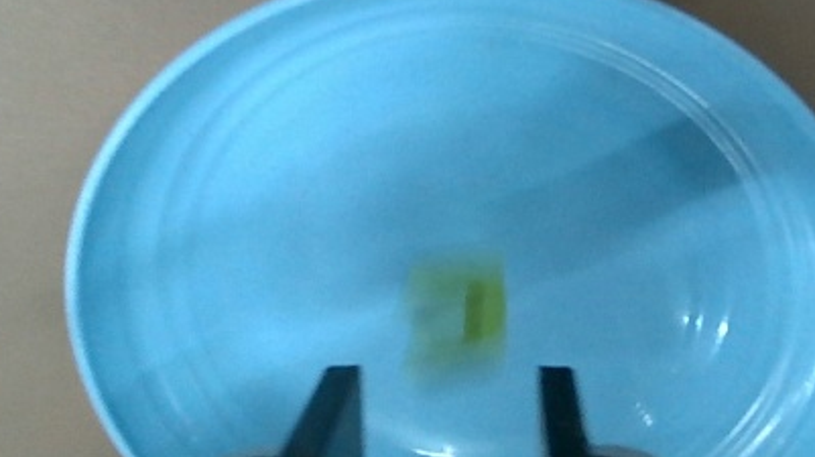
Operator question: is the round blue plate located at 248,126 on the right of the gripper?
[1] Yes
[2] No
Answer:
2
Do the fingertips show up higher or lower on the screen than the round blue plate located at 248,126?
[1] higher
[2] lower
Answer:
2
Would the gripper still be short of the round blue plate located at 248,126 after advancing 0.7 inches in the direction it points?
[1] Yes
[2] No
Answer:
1
